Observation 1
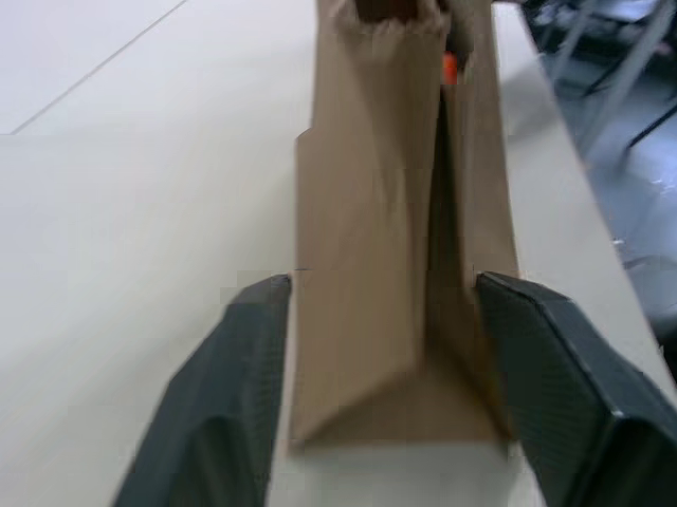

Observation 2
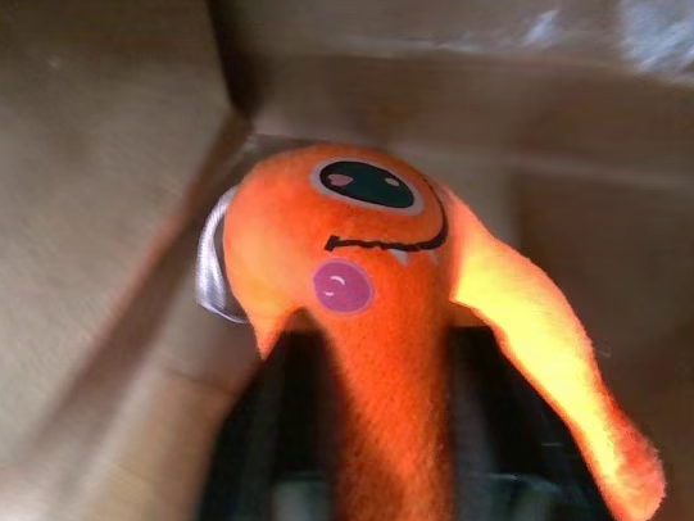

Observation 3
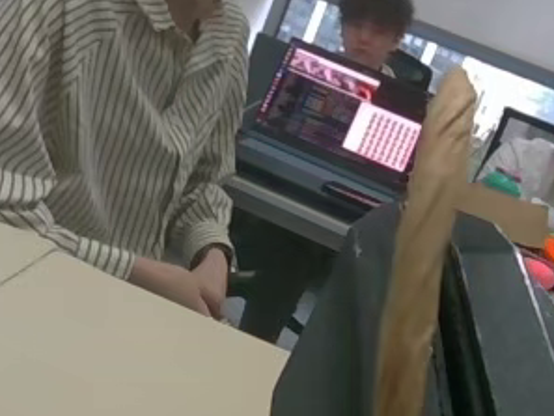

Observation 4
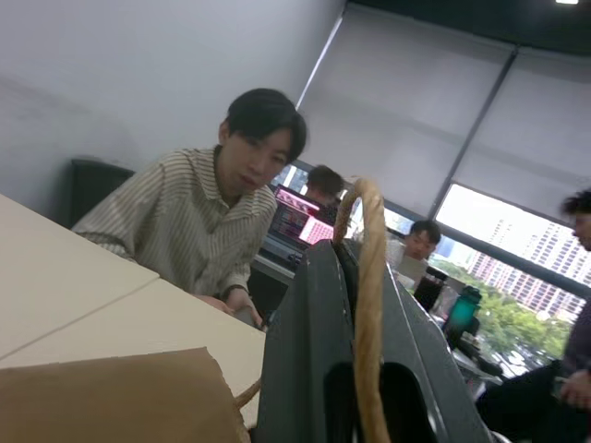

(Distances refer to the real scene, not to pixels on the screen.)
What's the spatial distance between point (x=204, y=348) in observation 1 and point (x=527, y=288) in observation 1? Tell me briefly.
approx 6.2 centimetres
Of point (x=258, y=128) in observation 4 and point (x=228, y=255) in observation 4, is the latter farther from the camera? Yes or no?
Yes.
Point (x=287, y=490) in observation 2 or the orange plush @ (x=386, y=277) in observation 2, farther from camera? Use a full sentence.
The orange plush @ (x=386, y=277) in observation 2 is the more distant one.
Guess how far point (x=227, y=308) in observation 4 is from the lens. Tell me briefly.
I'd estimate 92.6 centimetres.
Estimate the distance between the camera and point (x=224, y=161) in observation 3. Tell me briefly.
109.4 centimetres or so.
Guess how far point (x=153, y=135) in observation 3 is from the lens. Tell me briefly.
The depth is 95.6 centimetres.
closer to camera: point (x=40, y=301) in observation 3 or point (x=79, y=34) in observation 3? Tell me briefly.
Point (x=40, y=301) in observation 3, I think.
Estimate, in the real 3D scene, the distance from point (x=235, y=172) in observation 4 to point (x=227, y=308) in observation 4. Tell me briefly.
They're about 34.7 centimetres apart.
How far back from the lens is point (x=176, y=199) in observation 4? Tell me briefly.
87.9 centimetres.
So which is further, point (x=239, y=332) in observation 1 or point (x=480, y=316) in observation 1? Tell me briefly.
Point (x=480, y=316) in observation 1 is the farther one.
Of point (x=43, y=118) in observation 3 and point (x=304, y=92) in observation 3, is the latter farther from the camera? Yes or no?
Yes.
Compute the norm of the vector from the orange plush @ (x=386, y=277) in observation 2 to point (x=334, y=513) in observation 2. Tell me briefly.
Looks like 3.8 centimetres.
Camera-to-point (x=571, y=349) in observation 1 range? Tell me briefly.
It's 6.3 centimetres away.
